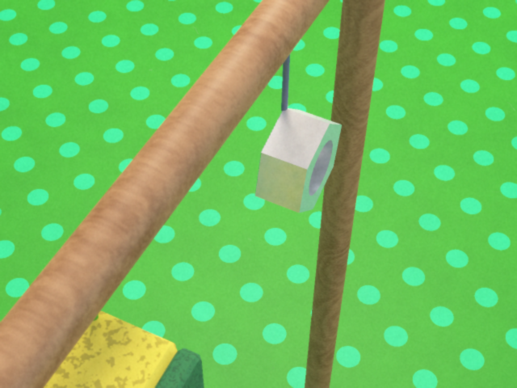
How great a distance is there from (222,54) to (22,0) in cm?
83.8

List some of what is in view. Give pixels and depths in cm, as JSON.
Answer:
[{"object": "nut", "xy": [297, 160], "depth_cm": 29.8}]

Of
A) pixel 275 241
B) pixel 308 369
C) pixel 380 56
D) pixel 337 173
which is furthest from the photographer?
pixel 380 56

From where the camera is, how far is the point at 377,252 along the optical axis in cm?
80.5

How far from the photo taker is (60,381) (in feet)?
0.705

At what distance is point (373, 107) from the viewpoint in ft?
3.024

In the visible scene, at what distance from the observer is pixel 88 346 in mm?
221

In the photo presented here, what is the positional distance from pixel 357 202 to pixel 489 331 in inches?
6.74

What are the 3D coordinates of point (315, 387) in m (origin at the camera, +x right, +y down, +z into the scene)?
(0.036, 0.124, 0.576)

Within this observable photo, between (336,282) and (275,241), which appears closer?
(336,282)

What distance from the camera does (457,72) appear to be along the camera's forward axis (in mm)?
957

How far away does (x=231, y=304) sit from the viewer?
76.9 centimetres

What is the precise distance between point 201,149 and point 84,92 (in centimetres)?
72.6

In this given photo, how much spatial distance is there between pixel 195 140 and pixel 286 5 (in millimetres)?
58

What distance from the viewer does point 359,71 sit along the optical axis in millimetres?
367

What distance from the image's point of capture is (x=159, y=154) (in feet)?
0.742

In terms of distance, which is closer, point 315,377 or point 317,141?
point 317,141

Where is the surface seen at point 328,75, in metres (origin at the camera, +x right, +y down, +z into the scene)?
(0.074, -0.125, 0.952)
